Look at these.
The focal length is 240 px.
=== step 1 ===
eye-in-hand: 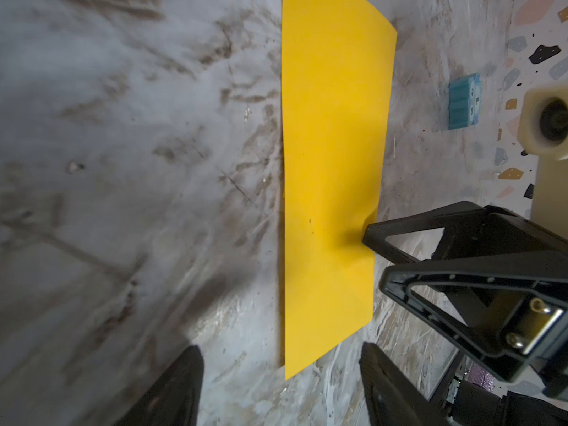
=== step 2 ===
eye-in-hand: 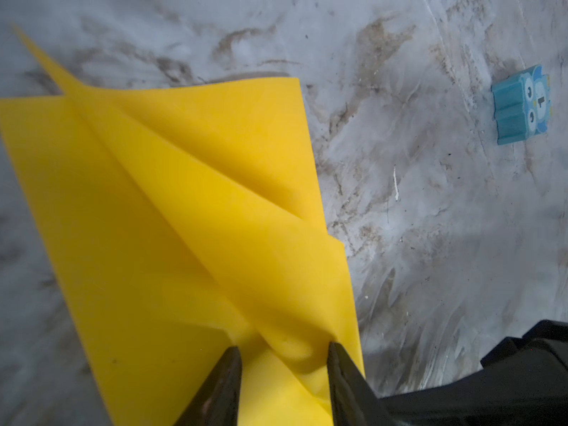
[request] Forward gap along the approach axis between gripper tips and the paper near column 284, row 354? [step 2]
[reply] I'd say 0.8 cm.
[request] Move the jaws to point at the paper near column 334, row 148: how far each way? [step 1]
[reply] Slide 3.3 cm right and 6.1 cm up.
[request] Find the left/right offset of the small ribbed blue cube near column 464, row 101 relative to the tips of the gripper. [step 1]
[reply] About 20.7 cm right.
